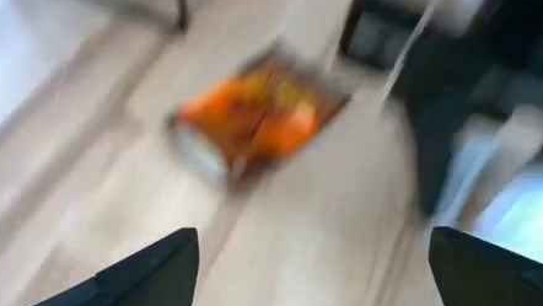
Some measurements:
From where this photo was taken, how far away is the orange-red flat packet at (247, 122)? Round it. 0.27 m
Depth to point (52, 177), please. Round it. 0.25 m
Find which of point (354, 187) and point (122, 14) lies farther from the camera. Point (122, 14)
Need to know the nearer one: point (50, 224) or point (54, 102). Point (50, 224)
